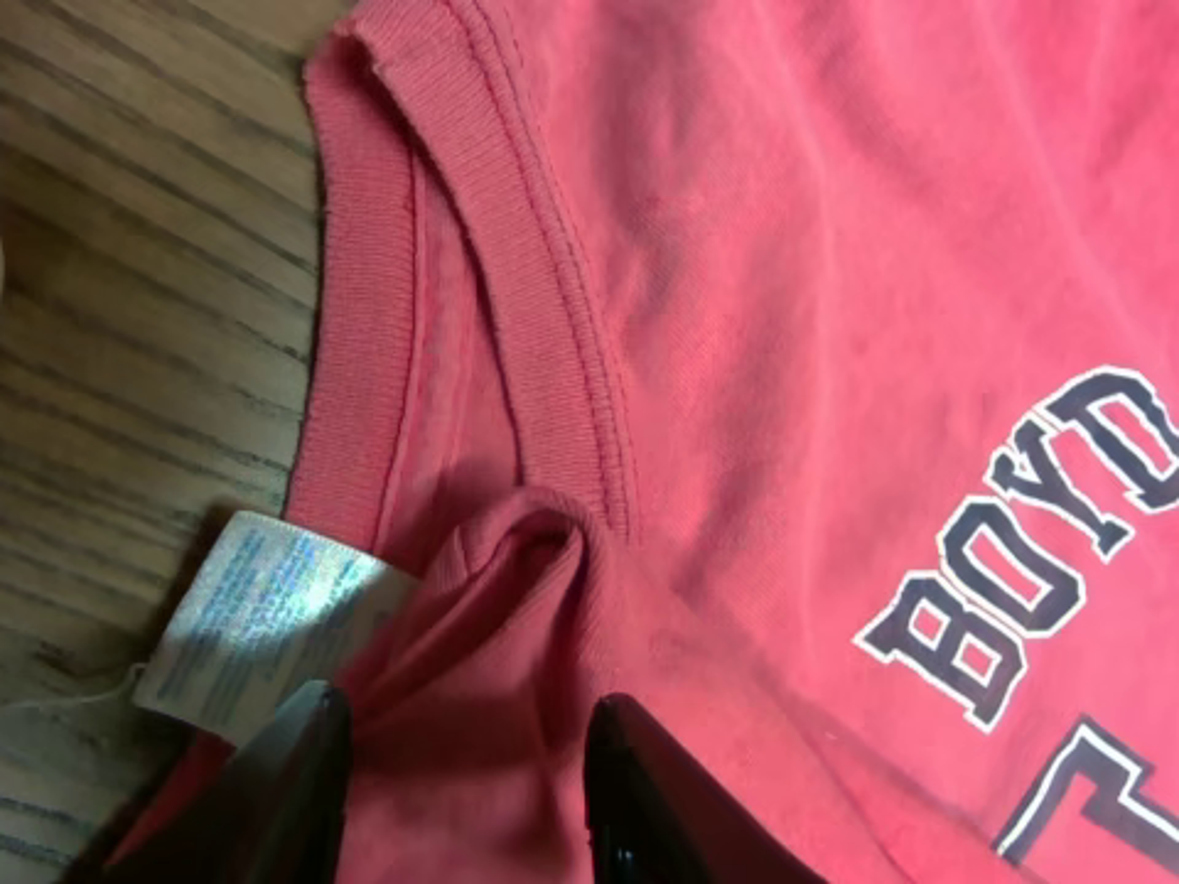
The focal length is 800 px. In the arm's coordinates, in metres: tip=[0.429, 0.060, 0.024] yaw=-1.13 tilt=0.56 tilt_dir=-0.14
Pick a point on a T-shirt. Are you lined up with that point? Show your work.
T-shirt: pixel (784, 426)
Going straight down, the gripper lands at: (414, 671)
Error right in the picture ≈ 0.072 m
Error up in the picture ≈ 0.037 m
Picture right, in the arm's axes = (cos(yaw), sin(yaw)) = (cos(-1.13), sin(-1.13)) = (0.427, -0.904)
Picture up, in the arm's axes = (-sin(yaw), cos(yaw)) = (0.904, 0.427)
Move = error right * picture right + error up * picture up = 0.072 * (0.427, -0.904) + 0.037 * (0.904, 0.427) = (0.064, -0.049) m
Target = tip + move = (0.429, 0.060) + (0.064, -0.049) = (0.493, 0.011) m
Distance to move = sqrt(0.064^2 + (-0.049)^2) = 0.081 m
Lined up (within 0.02 m)? 0.081 >= 0.02, so no
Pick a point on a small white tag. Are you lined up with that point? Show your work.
Small white tag: pixel (293, 597)
Going straight down, the gripper lands at: (414, 671)
Error right in the picture ≈ -0.018 m
Error up in the picture ≈ 0.011 m
Picture right, in the arm's axes = (cos(yaw), sin(yaw)) = (cos(-1.13), sin(-1.13)) = (0.427, -0.904)
Picture up, in the arm's axes = (-sin(yaw), cos(yaw)) = (0.904, 0.427)
Move = error right * picture right + error up * picture up = -0.018 * (0.427, -0.904) + 0.011 * (0.904, 0.427) = (0.002, 0.021) m
Target = tip + move = (0.429, 0.060) + (0.002, 0.021) = (0.431, 0.081) m
Distance to move = sqrt(0.002^2 + 0.021^2) = 0.021 m
Lined up (within 0.02 m)? 0.021 >= 0.02, so no
